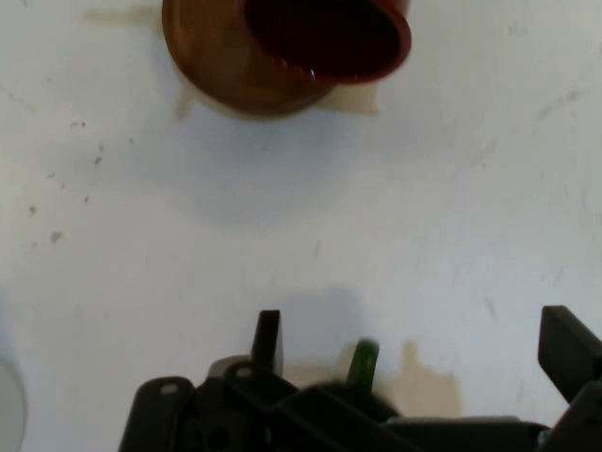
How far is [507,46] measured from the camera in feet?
1.32

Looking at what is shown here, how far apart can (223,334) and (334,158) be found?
0.466 ft

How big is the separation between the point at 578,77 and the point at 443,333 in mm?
195

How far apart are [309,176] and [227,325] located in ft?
0.38

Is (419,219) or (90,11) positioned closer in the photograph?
(419,219)

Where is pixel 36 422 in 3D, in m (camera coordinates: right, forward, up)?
(-0.176, 0.390, -0.131)

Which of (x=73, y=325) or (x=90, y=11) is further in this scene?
(x=90, y=11)

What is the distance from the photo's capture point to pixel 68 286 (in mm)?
407

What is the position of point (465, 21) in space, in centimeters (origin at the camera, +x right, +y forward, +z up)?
(11.5, 40.9, 14.4)

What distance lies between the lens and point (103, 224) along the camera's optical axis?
41.3 centimetres

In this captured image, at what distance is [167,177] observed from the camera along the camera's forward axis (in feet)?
1.36

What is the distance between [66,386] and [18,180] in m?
0.15

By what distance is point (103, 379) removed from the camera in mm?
390

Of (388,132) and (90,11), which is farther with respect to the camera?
(90,11)

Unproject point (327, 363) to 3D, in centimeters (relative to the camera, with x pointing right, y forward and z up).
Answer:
(1.7, 37.5, -8.9)

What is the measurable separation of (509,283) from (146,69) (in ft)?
0.97

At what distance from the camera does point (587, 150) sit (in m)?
0.38

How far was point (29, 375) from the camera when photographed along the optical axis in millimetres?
397

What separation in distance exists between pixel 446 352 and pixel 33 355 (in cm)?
27.6

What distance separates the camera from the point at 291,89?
1.343ft

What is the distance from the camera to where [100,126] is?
427mm
